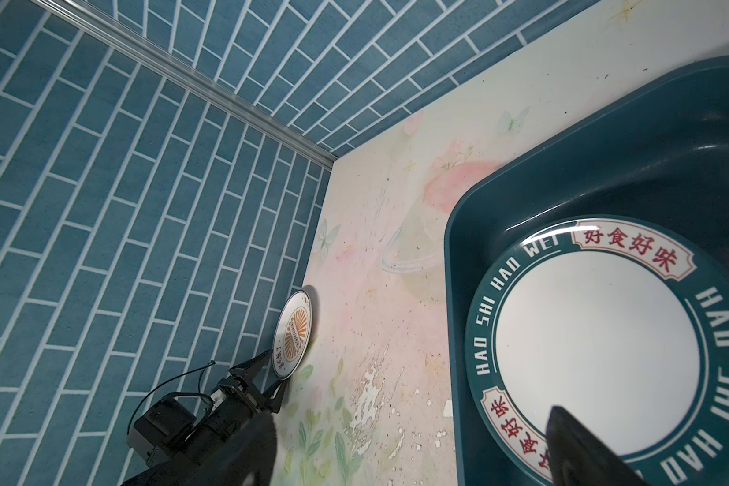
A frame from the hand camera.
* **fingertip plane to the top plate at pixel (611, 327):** 10.3 cm
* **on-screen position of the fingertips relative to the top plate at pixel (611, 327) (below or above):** Below
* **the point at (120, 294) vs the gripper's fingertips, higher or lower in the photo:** Higher
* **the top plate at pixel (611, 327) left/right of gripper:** Right
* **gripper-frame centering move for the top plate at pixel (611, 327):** Right 14.8 cm, down 5.0 cm
